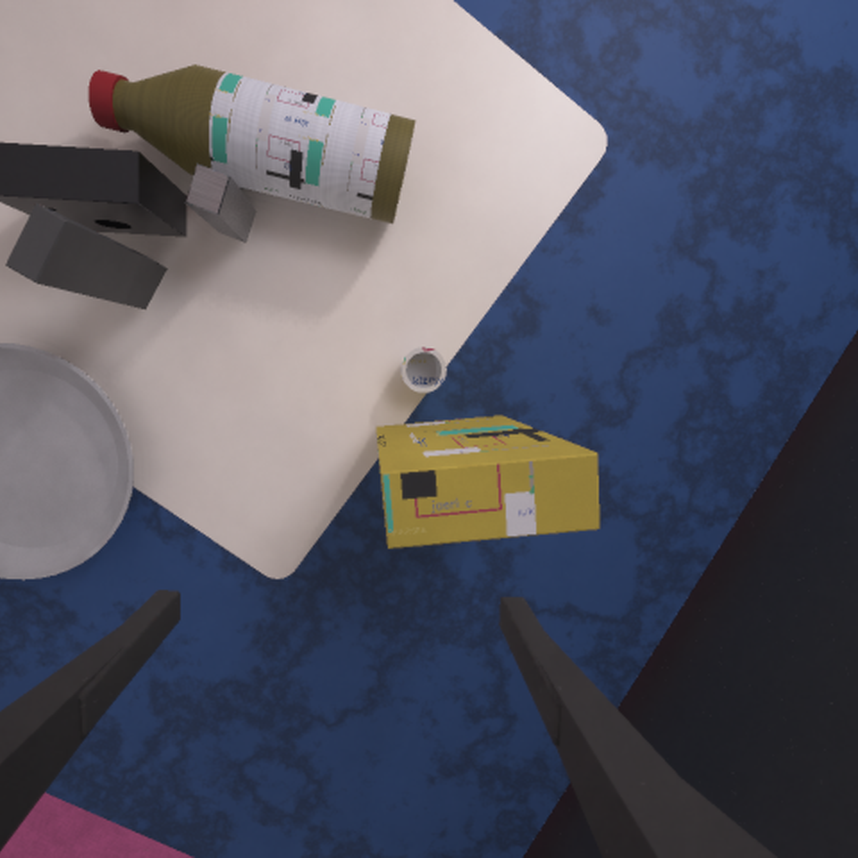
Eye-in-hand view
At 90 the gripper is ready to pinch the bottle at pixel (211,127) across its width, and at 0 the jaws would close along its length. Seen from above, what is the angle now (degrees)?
12
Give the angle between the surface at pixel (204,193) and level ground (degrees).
0
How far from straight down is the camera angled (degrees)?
10
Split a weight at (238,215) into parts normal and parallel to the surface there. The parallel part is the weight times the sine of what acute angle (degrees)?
90
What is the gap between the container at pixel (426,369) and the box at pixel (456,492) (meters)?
0.023
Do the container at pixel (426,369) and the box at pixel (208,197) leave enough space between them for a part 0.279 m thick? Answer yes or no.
no
